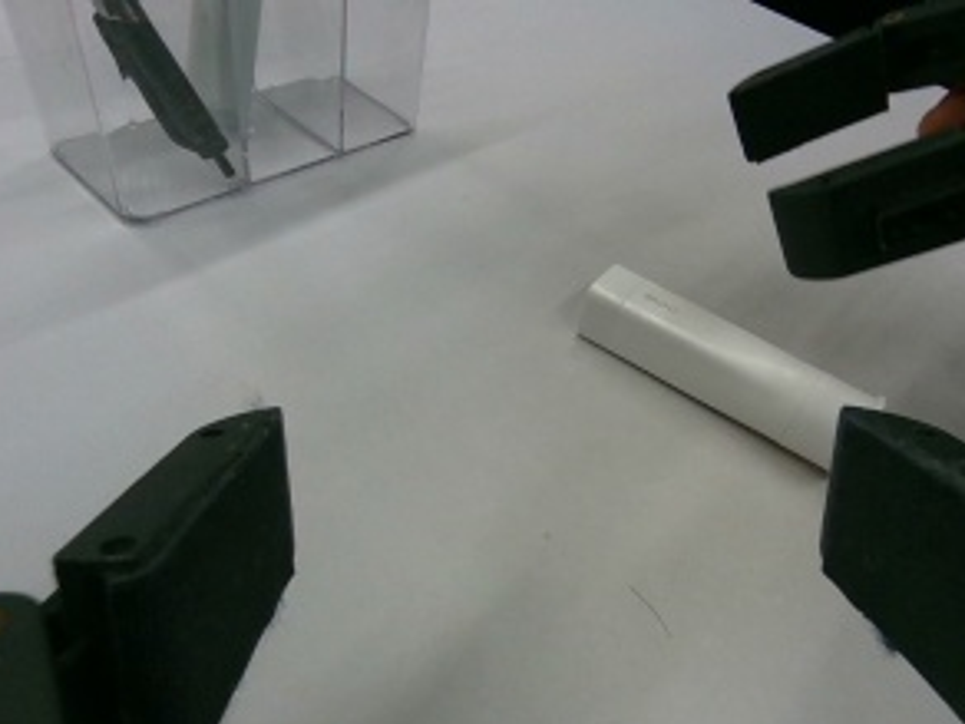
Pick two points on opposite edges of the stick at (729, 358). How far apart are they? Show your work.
Actual size ≈ 2.4 cm
Endpoints: (706, 405), (743, 331)
Apparent size = √((743 − 706)² + (405 − 331)²) = 83 px
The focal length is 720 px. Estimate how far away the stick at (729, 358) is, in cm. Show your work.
Depth = focal length × actual size ÷ apparent size = 720 × 2.4 ÷ 83 = 20.8 cm
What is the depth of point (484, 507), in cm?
18.2
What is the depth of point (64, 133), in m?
0.23
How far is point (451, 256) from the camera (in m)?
0.25
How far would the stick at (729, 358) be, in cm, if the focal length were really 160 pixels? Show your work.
Depth = focal length × actual size ÷ apparent size = 160 × 2.4 ÷ 83 = 4.6 cm
